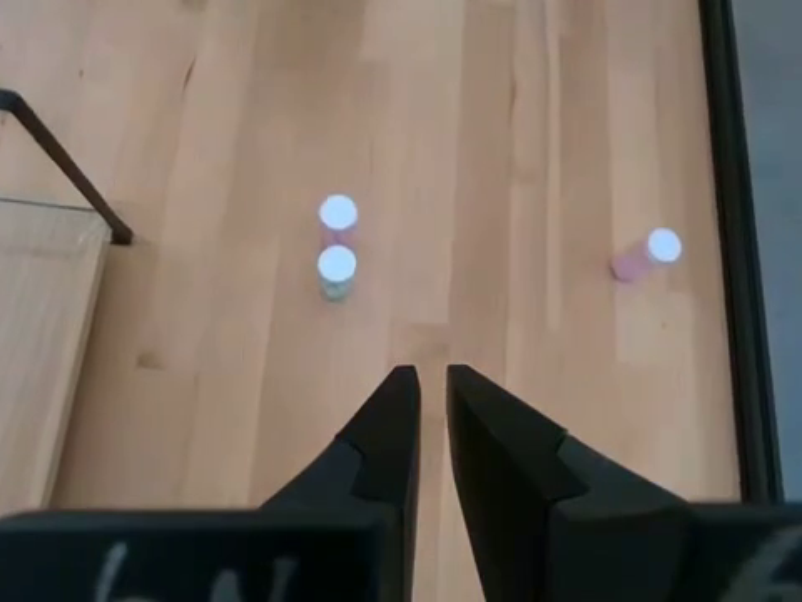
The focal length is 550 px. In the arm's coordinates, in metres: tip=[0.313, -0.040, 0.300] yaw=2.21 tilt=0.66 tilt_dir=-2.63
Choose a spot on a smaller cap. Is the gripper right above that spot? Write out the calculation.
Smaller cap: pixel (338, 260)
Going straight down, the gripper lands at: (349, 444)
Gap right in the image ≈ -0.014 m
Gap up in the image ≈ 0.122 m
Image right, in the arm's axes = (cos(yaw), sin(yaw)) = (cos(2.21), sin(2.21)) = (-0.597, 0.803)
Image up, in the arm's axes = (-sin(yaw), cos(yaw)) = (-0.803, -0.597)
Move = gap right × image right + gap up × image up = -0.014 × (-0.597, 0.803) + 0.122 × (-0.803, -0.597) = (-0.090, -0.084) m
Target = tip + move = (0.313, -0.040) + (-0.090, -0.084) = (0.223, -0.124) m
Distance to move = √((-0.090)² + (-0.084)²) = 0.123 m
Lined up (within 0.02 m)? 0.123 ≥ 0.02, so no
